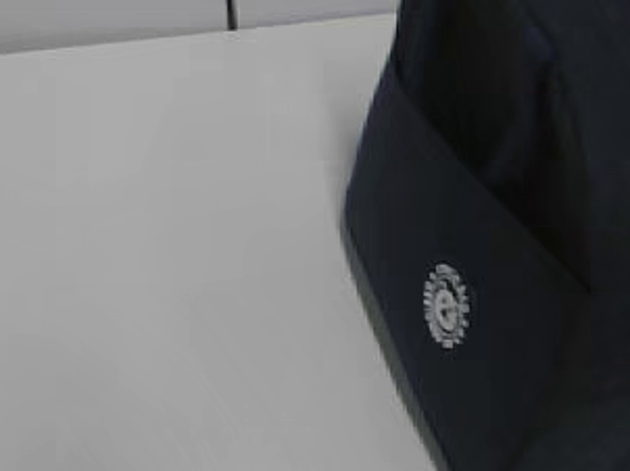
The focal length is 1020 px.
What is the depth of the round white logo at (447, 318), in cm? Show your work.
Real size ≈ 3.2 cm
Edges: (447, 265), (447, 349)
Apparent size = 349 − 265 = 84 px
Depth = focal length × real size / apparent size = 1020 × 3.2 / 84 = 38.9 cm
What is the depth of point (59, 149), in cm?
59.4
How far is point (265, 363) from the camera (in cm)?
46.5
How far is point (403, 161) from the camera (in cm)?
42.2
